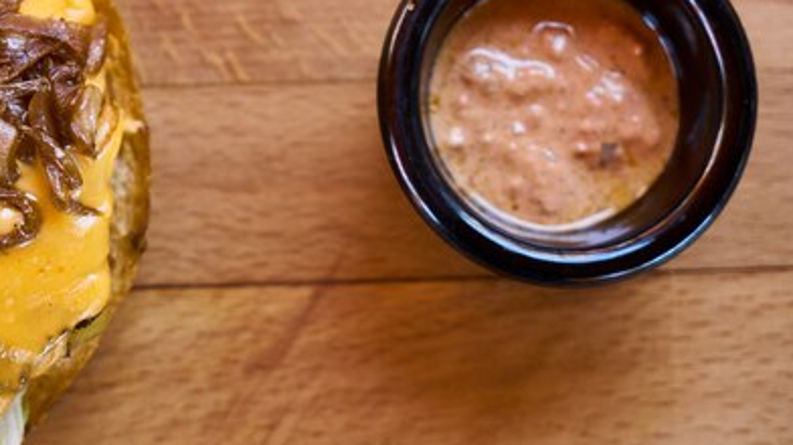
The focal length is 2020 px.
Can you tell how far the black ceramic dipping bowl is from the camera?
Options: 39.0 cm | 19.0 cm | 4.5 cm | 9.3 cm
39.0 cm
What depth does the camera see the creamy dipping sauce at?
Options: 18.1 cm | 39.0 cm | 8.4 cm
39.0 cm
How far off is pixel 664,59 from whoever took this picture?
Options: 72.3 cm | 39.6 cm | 132.3 cm
39.6 cm
Determine whether pixel 290,324 is located at a distance greater than 29 cm from the camera.
Options: Yes | No
Yes
From the camera, how far is pixel 626,130?
Options: 320.0 cm | 78.9 cm | 158.9 cm | 39.2 cm
39.2 cm
Estimate the true distance between the creamy dipping sauce near 553,104 and pixel 193,265.
Options: 11.9 cm | 5.3 cm | 8.0 cm
8.0 cm
